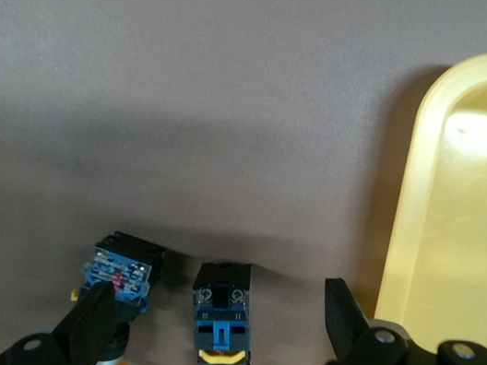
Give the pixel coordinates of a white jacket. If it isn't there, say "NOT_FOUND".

NOT_FOUND

